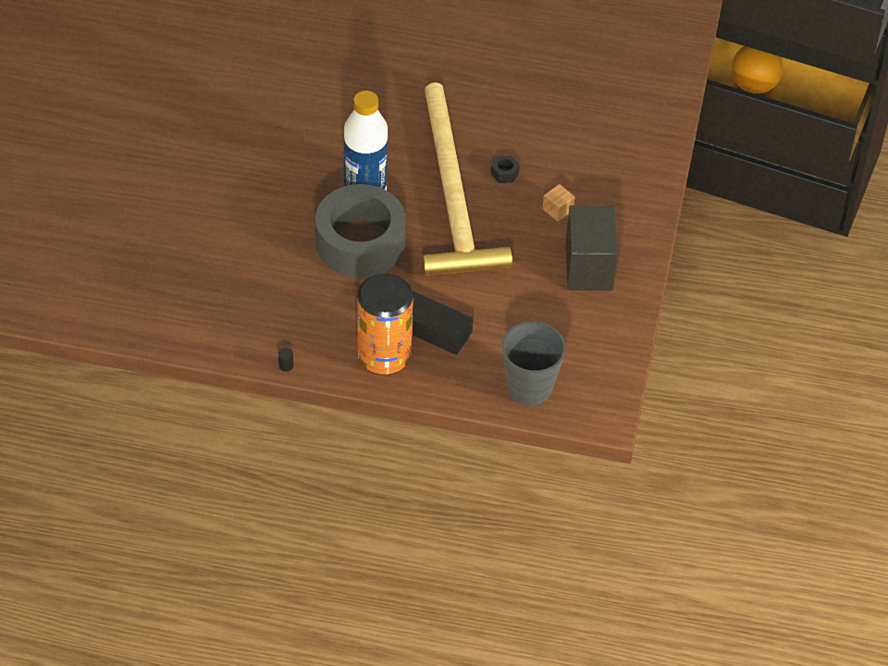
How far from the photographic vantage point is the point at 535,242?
3.247 m

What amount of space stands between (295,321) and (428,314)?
6.57 inches

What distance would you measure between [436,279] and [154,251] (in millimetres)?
358

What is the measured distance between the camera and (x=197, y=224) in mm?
3249

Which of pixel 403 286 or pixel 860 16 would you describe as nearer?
pixel 403 286

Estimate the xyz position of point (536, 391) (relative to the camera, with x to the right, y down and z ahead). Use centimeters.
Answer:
(11.1, 7.0, 306.1)

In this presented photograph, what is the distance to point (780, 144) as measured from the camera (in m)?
4.114

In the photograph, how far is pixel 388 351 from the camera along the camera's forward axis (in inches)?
120.91

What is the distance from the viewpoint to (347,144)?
3.201m

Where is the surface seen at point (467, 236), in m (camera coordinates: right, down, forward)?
(0.030, -0.122, 3.218)

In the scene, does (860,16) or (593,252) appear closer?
(593,252)

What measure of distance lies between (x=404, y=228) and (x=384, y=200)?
50 millimetres

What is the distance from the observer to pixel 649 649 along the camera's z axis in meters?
3.869

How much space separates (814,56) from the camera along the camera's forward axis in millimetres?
4067

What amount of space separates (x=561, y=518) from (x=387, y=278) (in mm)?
1055

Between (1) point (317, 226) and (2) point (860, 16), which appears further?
(2) point (860, 16)

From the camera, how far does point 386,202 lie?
3218 mm
